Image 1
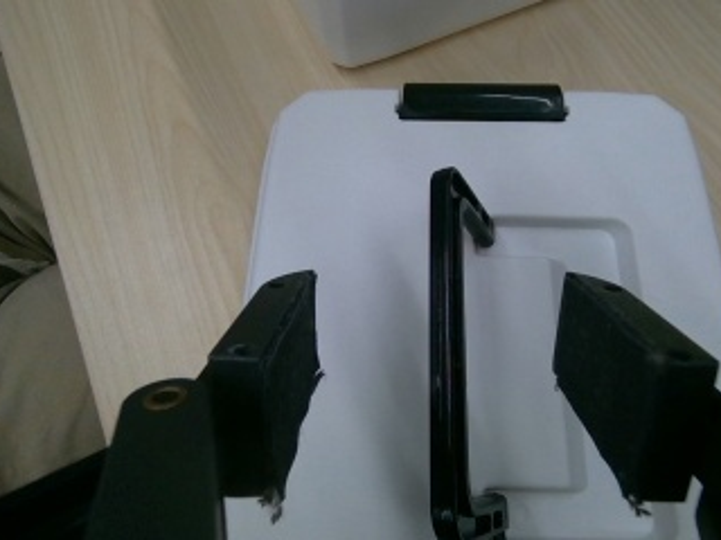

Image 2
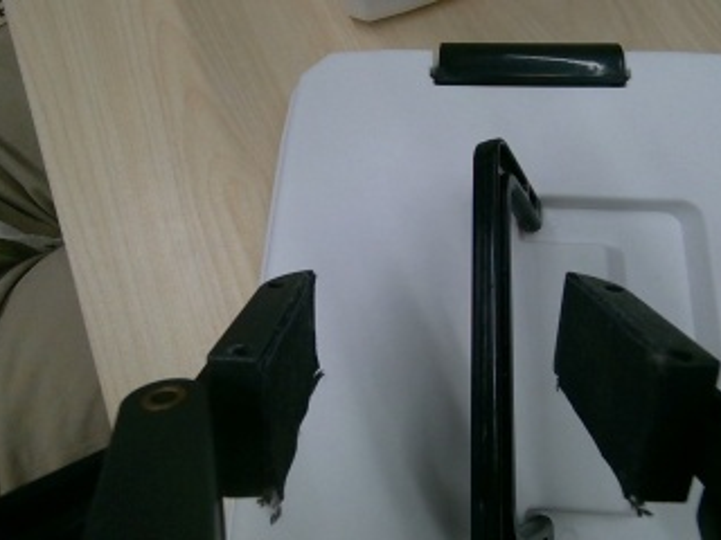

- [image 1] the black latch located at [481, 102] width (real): 0.7 in.
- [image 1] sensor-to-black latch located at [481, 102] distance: 8.4 in.
